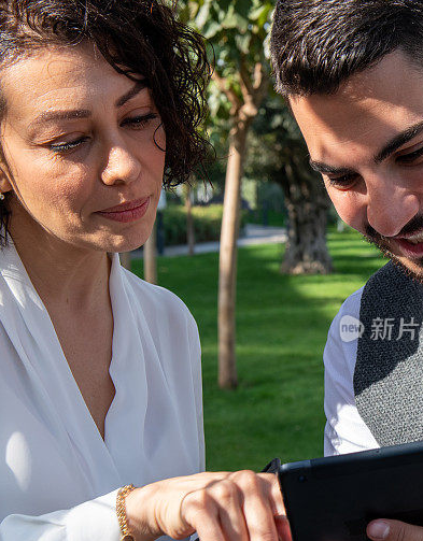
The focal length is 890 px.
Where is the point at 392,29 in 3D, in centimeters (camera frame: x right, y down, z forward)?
(35, -47, 179)

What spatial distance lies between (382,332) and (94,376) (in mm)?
679

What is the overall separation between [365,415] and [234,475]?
67cm

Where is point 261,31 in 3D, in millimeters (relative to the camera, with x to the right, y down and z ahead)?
(351, -1697, 6489)

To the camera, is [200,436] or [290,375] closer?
[200,436]

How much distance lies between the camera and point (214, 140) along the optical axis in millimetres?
13776

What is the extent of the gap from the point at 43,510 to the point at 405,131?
100 cm

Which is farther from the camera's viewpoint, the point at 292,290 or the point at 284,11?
the point at 292,290

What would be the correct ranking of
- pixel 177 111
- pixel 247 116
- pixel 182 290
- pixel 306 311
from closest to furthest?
1. pixel 177 111
2. pixel 247 116
3. pixel 306 311
4. pixel 182 290

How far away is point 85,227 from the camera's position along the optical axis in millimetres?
1840

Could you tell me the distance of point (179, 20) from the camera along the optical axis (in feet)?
7.17

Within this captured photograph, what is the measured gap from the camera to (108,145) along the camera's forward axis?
1.81m

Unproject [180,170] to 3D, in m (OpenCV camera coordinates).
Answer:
(-0.08, -0.25, 2.28)

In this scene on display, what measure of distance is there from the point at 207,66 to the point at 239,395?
6.42 m

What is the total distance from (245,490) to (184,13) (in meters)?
5.25

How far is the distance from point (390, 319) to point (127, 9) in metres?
0.91

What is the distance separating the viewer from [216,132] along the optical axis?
34.7 ft

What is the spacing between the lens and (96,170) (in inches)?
70.9

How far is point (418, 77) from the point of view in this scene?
179cm

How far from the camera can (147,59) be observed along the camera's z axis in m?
1.91

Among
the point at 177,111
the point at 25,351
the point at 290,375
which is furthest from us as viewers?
the point at 290,375

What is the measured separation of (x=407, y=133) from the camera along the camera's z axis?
1.78 meters

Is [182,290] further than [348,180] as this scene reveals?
Yes
